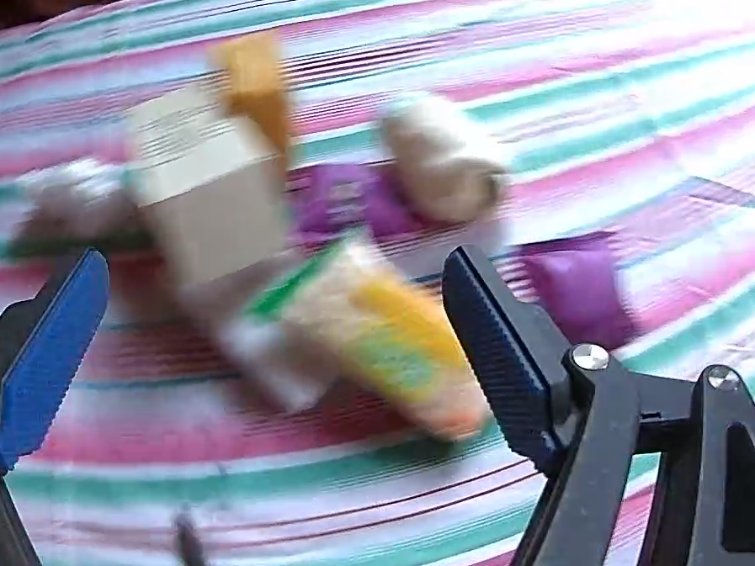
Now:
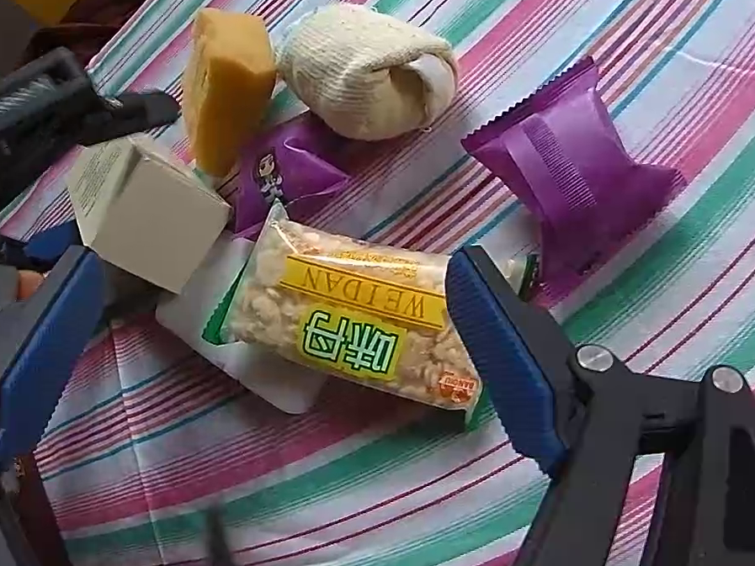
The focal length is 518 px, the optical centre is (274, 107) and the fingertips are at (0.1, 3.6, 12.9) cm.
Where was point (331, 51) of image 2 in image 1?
[441, 133]
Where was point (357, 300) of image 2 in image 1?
[413, 330]
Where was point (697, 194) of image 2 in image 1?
[642, 347]
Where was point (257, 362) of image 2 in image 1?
[282, 350]
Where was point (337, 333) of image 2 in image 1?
[390, 350]
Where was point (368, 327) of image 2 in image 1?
[417, 354]
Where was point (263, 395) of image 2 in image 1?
[271, 383]
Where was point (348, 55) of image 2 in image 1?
[455, 143]
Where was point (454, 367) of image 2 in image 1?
[465, 405]
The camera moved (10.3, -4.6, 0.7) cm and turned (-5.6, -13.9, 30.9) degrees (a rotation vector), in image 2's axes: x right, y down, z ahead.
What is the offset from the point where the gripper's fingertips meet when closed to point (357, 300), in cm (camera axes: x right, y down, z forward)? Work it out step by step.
Same point in image 1: (413, 330)
Lens distortion: too large to triangulate
Estimated depth ~ 16.2 cm
Right of the camera ~ 2.8 cm
Down from the camera ~ 6.4 cm
From the fingertips = (right, down, depth) - fingertips = (2.8, 6.4, 16.2) - (0.1, 3.6, 12.9) = (2.7, 2.8, 3.3) cm
Would closing now pinch that exact spot? no
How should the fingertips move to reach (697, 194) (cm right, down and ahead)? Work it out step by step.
Same point in image 1: (642, 347)
Lens distortion: too large to triangulate
Estimated depth ~ 12.8 cm
Right of the camera ~ 14.1 cm
Down from the camera ~ 2.9 cm
From the fingertips = (right, down, depth) - fingertips = (14.1, 2.9, 12.8) - (0.1, 3.6, 12.9) = (14.0, -0.7, -0.1) cm
Would closing now pinch that exact spot? no
